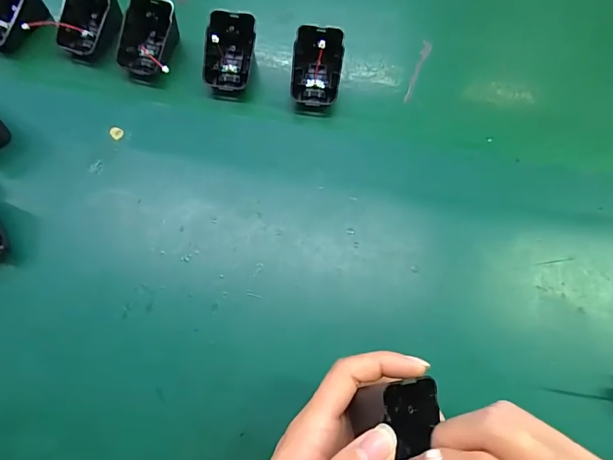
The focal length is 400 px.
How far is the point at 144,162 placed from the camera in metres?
0.340

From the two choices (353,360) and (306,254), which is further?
(306,254)

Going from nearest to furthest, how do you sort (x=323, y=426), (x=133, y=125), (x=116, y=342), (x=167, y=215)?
(x=323, y=426) < (x=116, y=342) < (x=167, y=215) < (x=133, y=125)

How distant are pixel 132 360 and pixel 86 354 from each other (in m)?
0.032

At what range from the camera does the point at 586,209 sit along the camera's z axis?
33.2 centimetres

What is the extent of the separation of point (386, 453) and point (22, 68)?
0.451 meters

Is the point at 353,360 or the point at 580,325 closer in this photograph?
the point at 353,360

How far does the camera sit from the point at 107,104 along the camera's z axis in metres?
0.363

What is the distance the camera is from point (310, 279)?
30.3 cm

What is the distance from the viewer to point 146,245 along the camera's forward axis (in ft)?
1.029

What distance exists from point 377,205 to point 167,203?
0.173 meters

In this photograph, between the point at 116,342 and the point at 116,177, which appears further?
the point at 116,177

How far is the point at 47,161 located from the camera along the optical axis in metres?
0.334

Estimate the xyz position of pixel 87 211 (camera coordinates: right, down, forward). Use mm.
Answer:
(-175, -15, 319)

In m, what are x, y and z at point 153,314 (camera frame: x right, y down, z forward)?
(-0.113, 0.063, 0.294)

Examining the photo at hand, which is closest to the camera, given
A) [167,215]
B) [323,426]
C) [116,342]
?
[323,426]

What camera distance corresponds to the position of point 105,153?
1.113 ft

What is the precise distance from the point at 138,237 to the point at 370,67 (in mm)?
269

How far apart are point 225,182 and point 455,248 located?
0.641 ft

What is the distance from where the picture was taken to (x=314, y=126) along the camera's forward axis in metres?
0.363

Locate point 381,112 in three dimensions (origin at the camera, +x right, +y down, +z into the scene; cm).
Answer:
(7.0, -11.0, 37.1)

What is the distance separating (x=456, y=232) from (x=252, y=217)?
16.6cm

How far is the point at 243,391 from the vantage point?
27.7 cm
